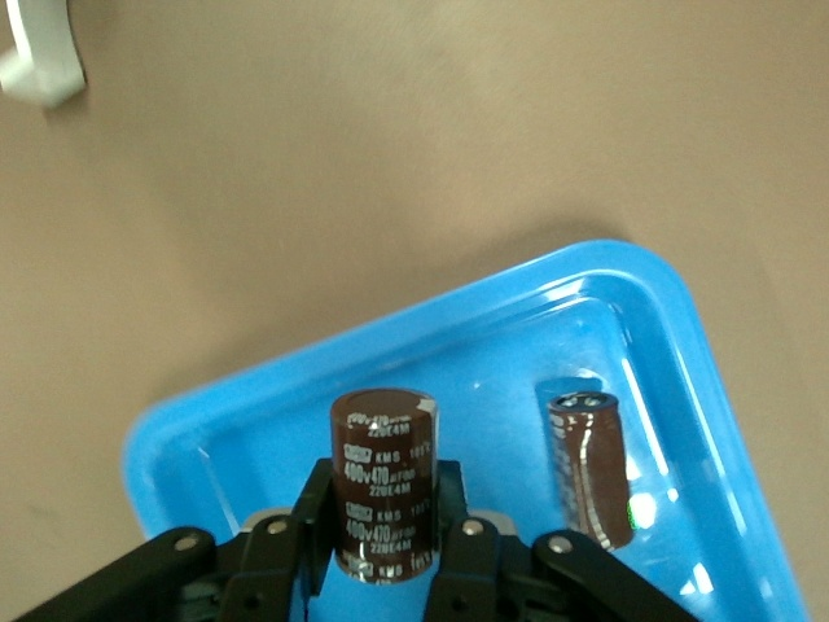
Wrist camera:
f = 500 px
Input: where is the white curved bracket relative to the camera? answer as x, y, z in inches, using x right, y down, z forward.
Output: (-6.8, -4.4, 9.0)
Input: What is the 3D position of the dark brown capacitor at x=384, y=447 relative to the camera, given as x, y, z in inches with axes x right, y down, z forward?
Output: (-0.3, 1.3, 5.0)
